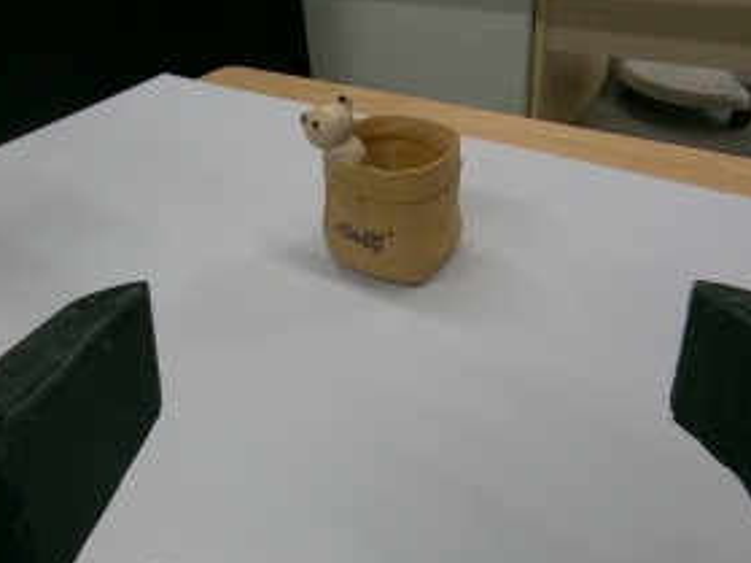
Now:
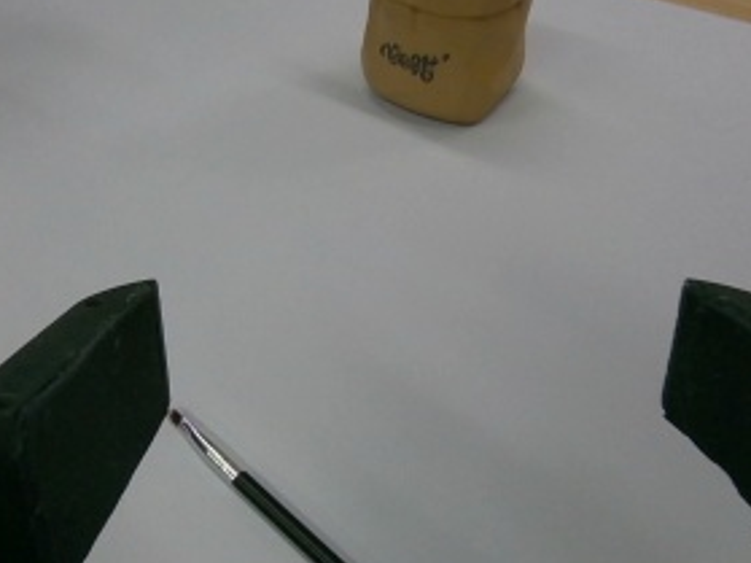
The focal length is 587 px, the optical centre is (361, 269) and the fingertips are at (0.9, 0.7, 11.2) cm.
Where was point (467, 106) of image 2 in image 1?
[413, 270]
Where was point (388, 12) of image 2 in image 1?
[340, 200]
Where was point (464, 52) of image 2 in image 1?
[405, 229]
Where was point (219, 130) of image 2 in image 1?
[201, 301]
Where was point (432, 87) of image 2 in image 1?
[382, 257]
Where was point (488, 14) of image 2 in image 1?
[421, 199]
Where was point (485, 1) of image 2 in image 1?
[417, 190]
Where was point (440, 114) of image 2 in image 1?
[392, 277]
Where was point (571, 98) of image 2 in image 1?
[506, 254]
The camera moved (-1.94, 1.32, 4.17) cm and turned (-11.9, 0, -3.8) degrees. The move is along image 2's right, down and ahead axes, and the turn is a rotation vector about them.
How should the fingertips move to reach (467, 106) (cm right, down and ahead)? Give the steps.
Match in image 1: (413, 270)
Lens distortion: small
Corrected for the turn = (413, 270) rotated by (11.9, 0, 3.8) degrees = (418, 150)
Disparity in x = 418 - 467 = -49 px
Pixels from centre = 418 - 361 = 57 px
Depth = (focal length * move right - pixels from centre * move ahead) / disparity = (587 * (-1.94) - 57 * 4.17) / (-49) = (-1138.78 - 237.69) / (-49) = -1376.47 / (-49) = 28.1 cm
Right of the camera = (x - centre x) * depth / focal length = (467 - 361) * 28.1 / 587 = 5.1 cm
Down from the camera = (y - centre y) * depth / focal length = (106 - 269) * 28.1 / 587 = -7.8 cm
Offset = (right, down, depth) - fingertips = (5.1, -7.8, 28.1) - (0.9, 0.7, 11.2) = (4.2, -8.5, 16.9) cm
Would closing now pinch that exact spot? no
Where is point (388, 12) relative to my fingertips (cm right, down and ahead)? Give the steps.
Match in image 1: (340, 200)
Lens distortion: small
Corrected for the turn = (340, 200) rotated by (11.9, 0, 3.8) degrees = (348, 70)
Disparity in y = 70 - 12 = 58 px
Pixels from centre = 70 - 269 = -199 px
Depth = (focal length * move down - pixels from centre * move ahead) / disparity = (587 * 1.32 - (-199) * 4.17) / 58 = (774.84 - (-829.83)) / 58 = 1604.67 / 58 = 27.7 cm
Right of the camera = (x - centre x) * depth / focal length = (388 - 361) * 27.7 / 587 = 1.3 cm
Down from the camera = (y - centre y) * depth / focal length = (12 - 269) * 27.7 / 587 = -12.1 cm
Offset = (right, down, depth) - fingertips = (1.3, -12.1, 27.7) - (0.9, 0.7, 11.2) = (0.4, -12.8, 16.5) cm
Would closing now pinch that exact spot? no
